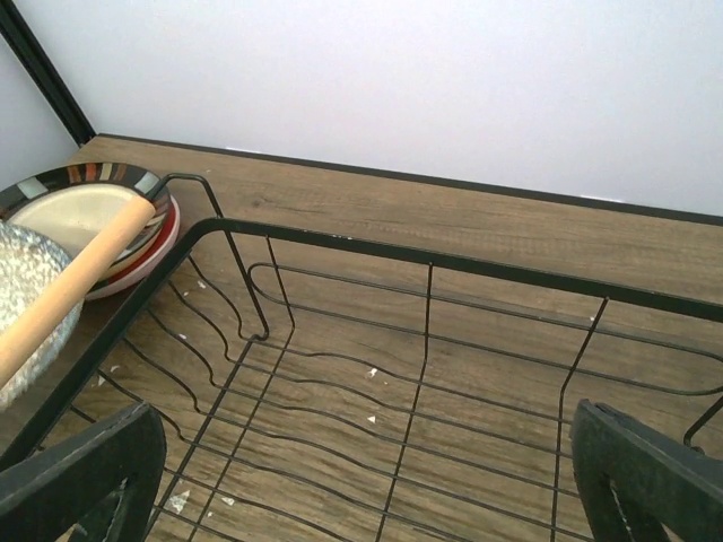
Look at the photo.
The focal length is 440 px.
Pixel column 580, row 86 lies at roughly 46.2 centimeters from the camera.
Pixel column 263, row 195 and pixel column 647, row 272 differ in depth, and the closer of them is pixel column 647, row 272.
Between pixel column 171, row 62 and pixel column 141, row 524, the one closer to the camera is pixel column 141, row 524.
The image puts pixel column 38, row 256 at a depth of 39.0 centimeters.
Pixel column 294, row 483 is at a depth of 36.5 centimeters.
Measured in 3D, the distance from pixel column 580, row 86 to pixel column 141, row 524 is 52.7 centimeters.
